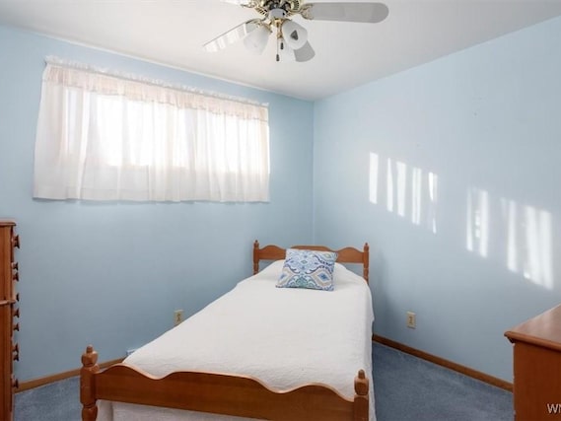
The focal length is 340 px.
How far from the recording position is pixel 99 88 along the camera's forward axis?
2.59m

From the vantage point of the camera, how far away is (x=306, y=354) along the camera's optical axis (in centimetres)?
154

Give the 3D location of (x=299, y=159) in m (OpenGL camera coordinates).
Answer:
(0.22, 0.58, -3.80)

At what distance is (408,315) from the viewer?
2954 mm

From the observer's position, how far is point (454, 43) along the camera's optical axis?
96.6 inches

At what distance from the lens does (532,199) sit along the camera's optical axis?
220 cm

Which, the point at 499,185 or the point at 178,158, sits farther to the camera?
the point at 178,158

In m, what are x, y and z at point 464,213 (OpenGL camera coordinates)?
(1.43, -0.02, -2.57)

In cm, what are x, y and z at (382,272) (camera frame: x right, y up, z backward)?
(97, -59, -317)

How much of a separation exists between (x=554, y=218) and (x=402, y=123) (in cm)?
139

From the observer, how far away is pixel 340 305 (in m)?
2.28

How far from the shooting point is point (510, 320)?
231 cm

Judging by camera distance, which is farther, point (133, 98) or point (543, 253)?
point (133, 98)

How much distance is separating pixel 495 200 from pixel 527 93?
2.45 ft

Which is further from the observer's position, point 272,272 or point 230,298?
point 272,272

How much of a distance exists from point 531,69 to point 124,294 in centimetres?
341

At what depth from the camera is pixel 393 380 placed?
8.23 feet

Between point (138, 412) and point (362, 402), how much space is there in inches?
35.4

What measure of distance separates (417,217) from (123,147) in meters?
2.50

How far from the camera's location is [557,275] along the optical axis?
6.86 feet

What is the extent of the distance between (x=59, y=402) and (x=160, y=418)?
1391 mm
